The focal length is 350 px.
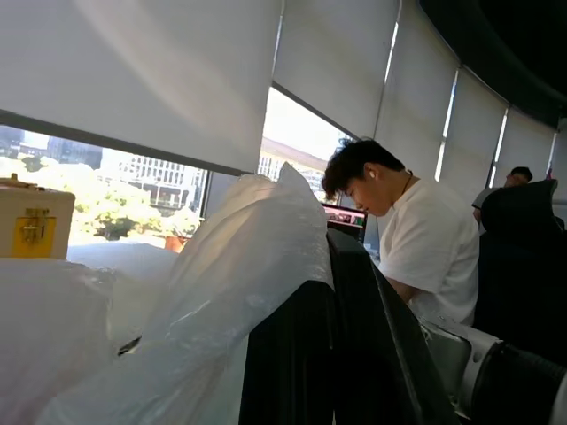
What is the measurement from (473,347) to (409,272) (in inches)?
27.26

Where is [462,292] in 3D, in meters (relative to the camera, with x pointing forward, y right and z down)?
(0.867, 0.455, 0.189)

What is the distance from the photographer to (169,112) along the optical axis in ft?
3.14

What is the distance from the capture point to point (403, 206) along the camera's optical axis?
2.993 ft

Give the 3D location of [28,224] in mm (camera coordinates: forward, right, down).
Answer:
(440, -320, 9)

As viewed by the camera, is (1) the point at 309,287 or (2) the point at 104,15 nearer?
(1) the point at 309,287

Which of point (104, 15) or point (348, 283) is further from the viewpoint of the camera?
point (104, 15)

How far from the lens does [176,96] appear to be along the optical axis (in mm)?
964

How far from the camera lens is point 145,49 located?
85.8cm

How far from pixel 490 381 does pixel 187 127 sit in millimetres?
976

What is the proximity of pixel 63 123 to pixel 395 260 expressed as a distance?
32.80 inches

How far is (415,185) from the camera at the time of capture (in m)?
0.93

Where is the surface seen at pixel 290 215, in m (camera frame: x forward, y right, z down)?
(0.083, 0.002, 0.000)

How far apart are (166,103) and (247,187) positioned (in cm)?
93.5

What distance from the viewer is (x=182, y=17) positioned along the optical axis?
3.039 ft

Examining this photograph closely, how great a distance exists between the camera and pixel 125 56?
0.82 meters

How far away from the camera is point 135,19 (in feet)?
2.70

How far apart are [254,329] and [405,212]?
2.961ft

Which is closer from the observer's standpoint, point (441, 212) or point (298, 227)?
point (298, 227)

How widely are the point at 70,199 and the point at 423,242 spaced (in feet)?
2.50

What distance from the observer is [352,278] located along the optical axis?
0.220 ft
